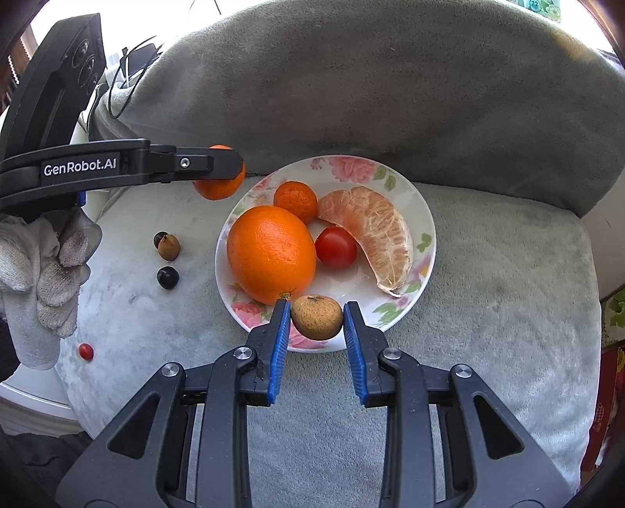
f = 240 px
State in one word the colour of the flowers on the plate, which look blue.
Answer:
Pink
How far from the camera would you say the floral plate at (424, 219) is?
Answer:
16.9 centimeters
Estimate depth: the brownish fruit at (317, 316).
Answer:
10.9 centimeters
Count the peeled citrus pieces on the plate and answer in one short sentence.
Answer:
There is one peeled citrus piece on the plate.
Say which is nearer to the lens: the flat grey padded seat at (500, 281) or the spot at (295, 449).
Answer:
the spot at (295, 449)
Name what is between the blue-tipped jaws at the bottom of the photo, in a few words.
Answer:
A small round brown object
